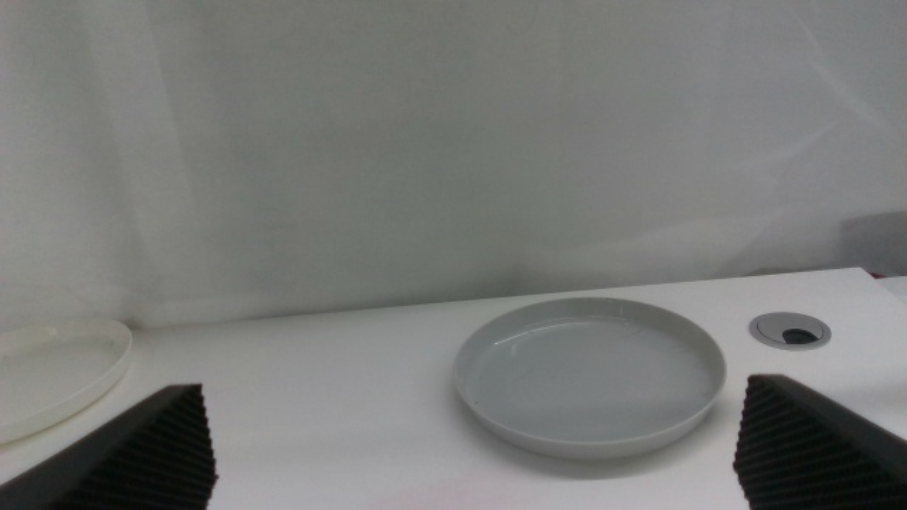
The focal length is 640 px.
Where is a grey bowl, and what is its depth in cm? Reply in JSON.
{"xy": [588, 371], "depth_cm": 46.6}
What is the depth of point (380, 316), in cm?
60.0
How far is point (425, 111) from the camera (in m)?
0.553
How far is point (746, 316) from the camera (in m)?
0.525
